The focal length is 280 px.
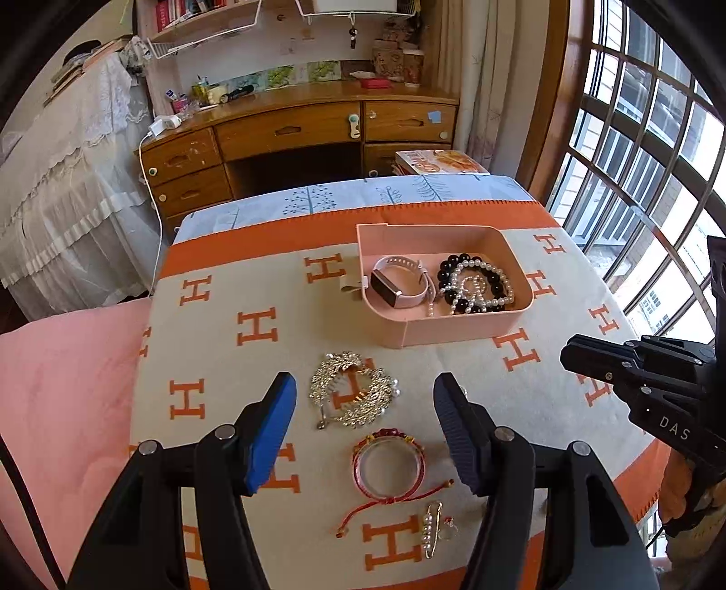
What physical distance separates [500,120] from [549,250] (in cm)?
71.8

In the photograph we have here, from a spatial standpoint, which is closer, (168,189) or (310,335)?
(310,335)

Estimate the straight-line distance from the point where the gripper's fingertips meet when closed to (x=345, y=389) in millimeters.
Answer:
121

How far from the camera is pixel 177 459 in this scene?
6.3 centimetres

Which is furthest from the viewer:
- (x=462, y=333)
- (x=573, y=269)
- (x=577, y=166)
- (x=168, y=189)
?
(x=168, y=189)

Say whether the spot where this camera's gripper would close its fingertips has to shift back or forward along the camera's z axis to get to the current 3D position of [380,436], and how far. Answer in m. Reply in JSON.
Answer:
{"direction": "forward", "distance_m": 0.081}

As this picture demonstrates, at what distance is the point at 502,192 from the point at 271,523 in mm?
593

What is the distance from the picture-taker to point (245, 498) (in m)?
0.182

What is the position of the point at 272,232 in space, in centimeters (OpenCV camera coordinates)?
(-12.7, -10.9, 37.6)

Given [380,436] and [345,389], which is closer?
[380,436]

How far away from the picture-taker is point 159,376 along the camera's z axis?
0.246 metres

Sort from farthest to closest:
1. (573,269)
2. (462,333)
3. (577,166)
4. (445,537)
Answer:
(577,166) > (573,269) > (462,333) > (445,537)

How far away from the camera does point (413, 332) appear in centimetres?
24.8

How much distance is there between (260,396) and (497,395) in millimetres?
224

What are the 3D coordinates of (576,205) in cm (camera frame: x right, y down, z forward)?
(66.9, -31.9, 63.3)

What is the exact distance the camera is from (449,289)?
0.946ft

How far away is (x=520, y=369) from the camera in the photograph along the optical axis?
24.7 cm

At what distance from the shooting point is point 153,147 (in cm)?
64.8

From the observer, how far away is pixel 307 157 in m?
0.948

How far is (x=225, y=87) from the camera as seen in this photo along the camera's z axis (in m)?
0.868

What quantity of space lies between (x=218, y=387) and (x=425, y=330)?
0.681ft

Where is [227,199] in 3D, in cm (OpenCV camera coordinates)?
(-50.9, -41.4, 91.9)

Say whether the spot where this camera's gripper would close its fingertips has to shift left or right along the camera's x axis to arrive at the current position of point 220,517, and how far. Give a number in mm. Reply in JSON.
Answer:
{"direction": "left", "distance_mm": 32}

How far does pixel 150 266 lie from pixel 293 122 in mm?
832

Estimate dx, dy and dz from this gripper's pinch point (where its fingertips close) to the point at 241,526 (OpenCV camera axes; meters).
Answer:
(-0.027, 0.015, -0.086)

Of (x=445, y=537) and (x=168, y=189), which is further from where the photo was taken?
(x=168, y=189)

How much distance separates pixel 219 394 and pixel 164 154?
3.107ft
